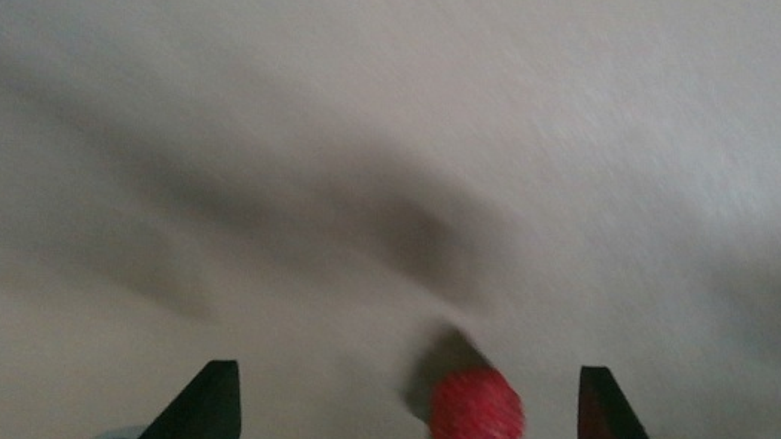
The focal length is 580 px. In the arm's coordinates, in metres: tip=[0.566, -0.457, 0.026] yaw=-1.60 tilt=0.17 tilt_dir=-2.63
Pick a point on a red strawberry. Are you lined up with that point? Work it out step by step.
Red strawberry: pixel (476, 420)
Going straight down, the gripper lands at: (407, 349)
Offset right in the picture ≈ 0.022 m
Offset up in the picture ≈ -0.018 m
Picture right, in the arm's axes = (cos(yaw), sin(yaw)) = (cos(-1.60), sin(-1.60)) = (-0.029, -1.000)
Picture up, in the arm's axes = (-sin(yaw), cos(yaw)) = (1.000, -0.029)
Move = offset right × picture right + offset up × picture up = 0.022 × (-0.029, -1.000) + (-0.018) × (1.000, -0.029) = (-0.019, -0.021) m
Target = tip + move = (0.566, -0.457) + (-0.019, -0.021) = (0.547, -0.478) m
Length of the move = √((-0.019)² + (-0.021)²) = 0.028 m
Lined up (within 0.02 m)? 0.028 ≥ 0.02, so no
